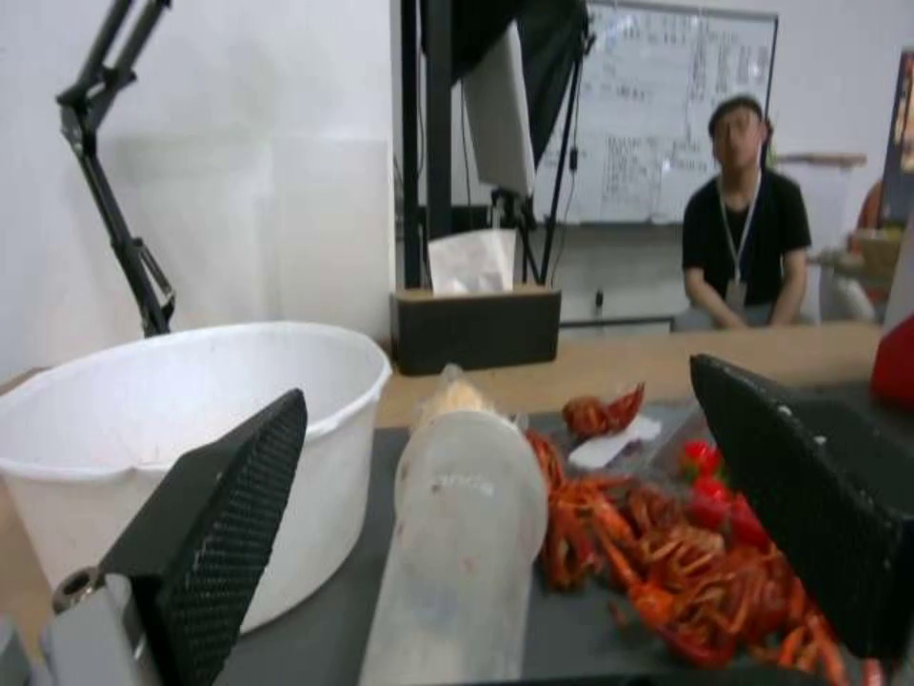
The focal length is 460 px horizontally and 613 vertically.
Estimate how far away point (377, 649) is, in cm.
18.4
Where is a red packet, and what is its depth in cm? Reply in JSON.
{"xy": [893, 373], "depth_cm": 51.8}
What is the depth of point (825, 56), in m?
2.875
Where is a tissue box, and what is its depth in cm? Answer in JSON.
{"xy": [490, 330], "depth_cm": 64.6}
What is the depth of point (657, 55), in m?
2.587
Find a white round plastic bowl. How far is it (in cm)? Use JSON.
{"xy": [93, 432], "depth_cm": 31.5}
